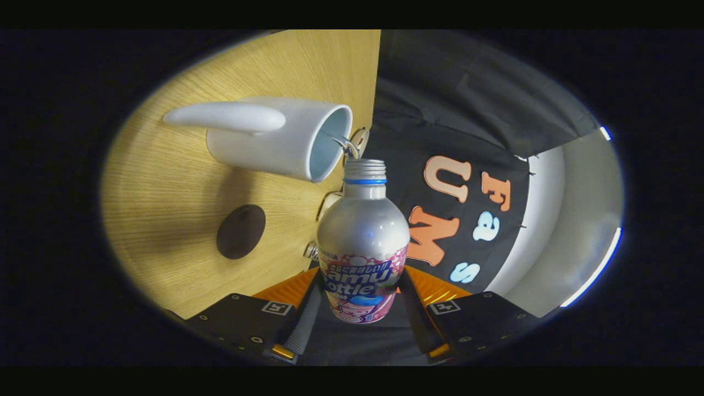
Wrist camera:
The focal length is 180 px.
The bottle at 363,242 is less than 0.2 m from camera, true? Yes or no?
Yes.
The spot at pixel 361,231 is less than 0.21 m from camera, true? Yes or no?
Yes.
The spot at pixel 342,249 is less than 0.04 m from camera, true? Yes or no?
No.
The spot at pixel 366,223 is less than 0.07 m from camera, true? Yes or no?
No.
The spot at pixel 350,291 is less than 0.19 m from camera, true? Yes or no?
Yes.
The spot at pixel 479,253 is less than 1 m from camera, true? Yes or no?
Yes.
